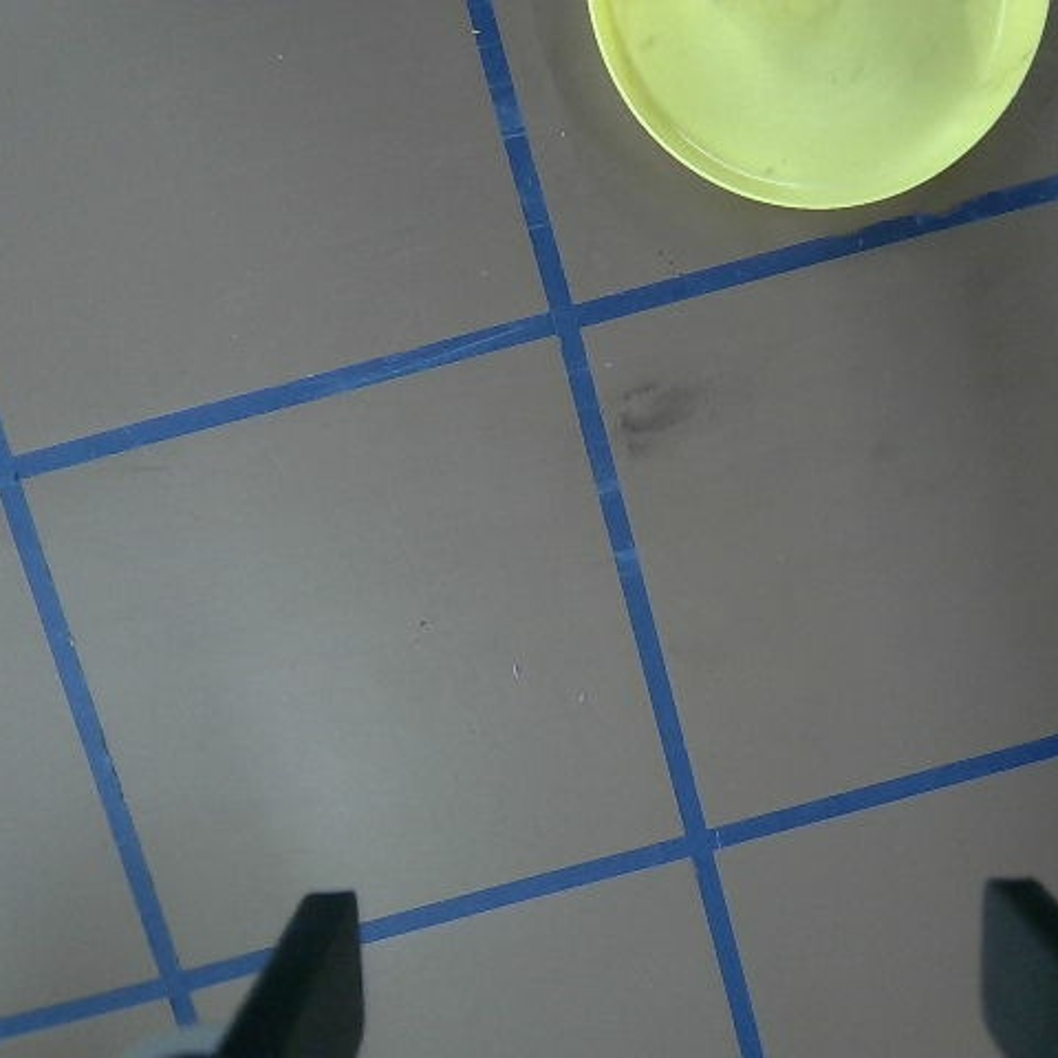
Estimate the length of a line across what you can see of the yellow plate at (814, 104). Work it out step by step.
True span ~ 15.2 cm
Edges: (629, 104), (1008, 104)
Apparent span = 1008 - 629 = 379 px
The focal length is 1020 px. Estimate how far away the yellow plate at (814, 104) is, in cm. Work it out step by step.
Depth = focal length * true span / apparent span = 1020 * 15.2 / 379 = 40.9 cm
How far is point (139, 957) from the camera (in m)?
0.457
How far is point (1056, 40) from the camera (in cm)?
42.3
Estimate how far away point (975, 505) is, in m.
0.446
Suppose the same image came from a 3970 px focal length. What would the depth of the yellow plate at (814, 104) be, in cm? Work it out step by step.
Depth = focal length * true span / apparent span = 3970 * 15.2 / 379 = 159.2 cm
